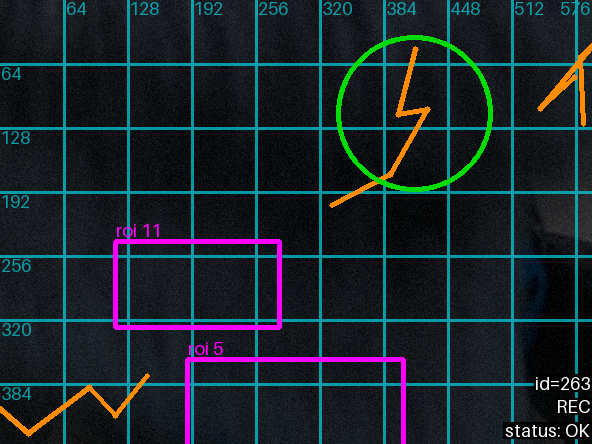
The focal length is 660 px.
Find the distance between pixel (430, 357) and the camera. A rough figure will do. 0.08 m.
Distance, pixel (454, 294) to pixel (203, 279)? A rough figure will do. 0.03 m.
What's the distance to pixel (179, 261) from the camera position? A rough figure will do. 0.08 m.
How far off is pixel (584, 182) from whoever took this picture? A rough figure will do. 0.12 m.
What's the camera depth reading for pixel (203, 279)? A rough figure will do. 0.08 m.
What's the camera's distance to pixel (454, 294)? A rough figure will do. 0.08 m.
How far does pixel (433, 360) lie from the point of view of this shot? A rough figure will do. 0.08 m.
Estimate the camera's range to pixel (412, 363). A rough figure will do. 0.08 m.
